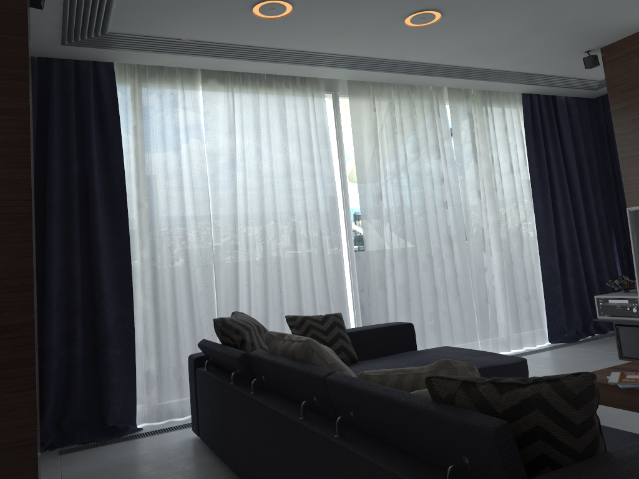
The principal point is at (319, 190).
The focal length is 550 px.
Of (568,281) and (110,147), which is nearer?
(110,147)

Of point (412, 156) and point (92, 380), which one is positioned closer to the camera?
point (92, 380)

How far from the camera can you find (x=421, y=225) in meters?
4.98

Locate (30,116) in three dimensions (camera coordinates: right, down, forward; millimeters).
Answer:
(-1157, -294, 2206)

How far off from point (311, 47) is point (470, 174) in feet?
7.20

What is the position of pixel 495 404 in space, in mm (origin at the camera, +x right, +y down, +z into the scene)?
(421, 512, 1318)

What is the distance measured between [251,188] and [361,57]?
4.41 ft

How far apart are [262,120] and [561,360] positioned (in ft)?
10.6

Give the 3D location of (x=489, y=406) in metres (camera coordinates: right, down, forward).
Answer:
(0.41, 0.52, 1.32)

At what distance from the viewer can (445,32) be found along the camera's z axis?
13.0 ft

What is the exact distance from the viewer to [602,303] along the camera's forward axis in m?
4.65

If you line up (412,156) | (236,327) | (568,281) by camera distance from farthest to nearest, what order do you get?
(568,281) → (412,156) → (236,327)

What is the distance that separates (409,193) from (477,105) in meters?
1.32

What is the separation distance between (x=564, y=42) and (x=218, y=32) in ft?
8.94

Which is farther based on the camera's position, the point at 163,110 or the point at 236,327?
the point at 163,110

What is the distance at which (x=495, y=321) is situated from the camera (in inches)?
203

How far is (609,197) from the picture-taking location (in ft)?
20.0

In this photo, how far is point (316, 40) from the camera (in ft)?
12.8

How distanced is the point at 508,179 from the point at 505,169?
4.2 inches

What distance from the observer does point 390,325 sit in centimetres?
399

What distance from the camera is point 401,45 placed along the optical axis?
4.15 m

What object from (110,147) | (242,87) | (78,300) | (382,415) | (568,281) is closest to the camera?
(382,415)

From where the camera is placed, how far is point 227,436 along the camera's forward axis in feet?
8.98
